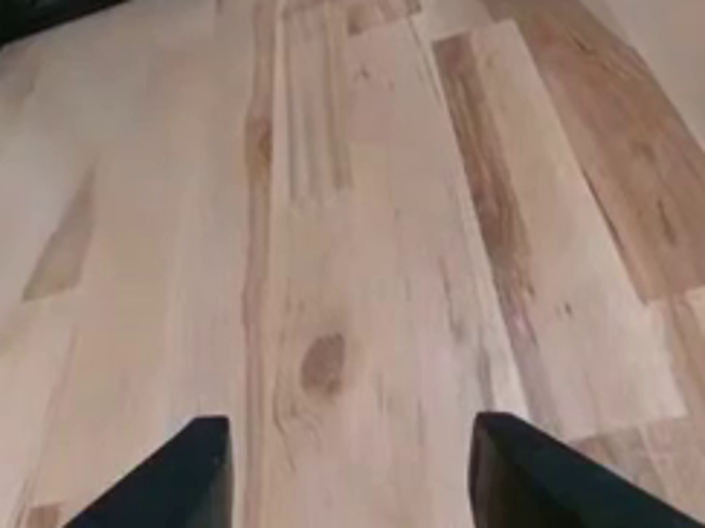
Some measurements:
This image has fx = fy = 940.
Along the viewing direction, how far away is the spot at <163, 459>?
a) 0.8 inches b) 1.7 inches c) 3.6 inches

c

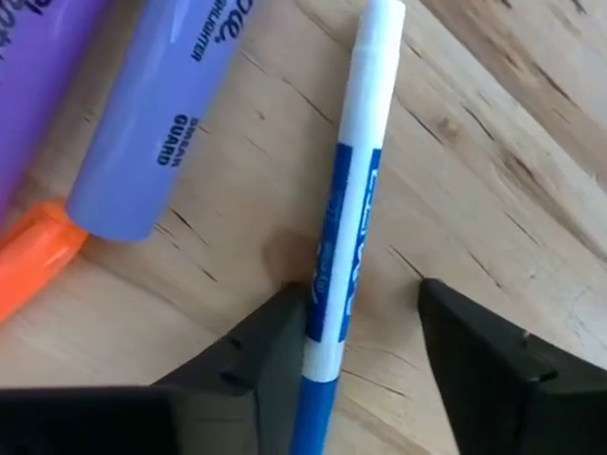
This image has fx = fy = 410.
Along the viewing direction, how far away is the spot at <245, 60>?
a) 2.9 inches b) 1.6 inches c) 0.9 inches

a

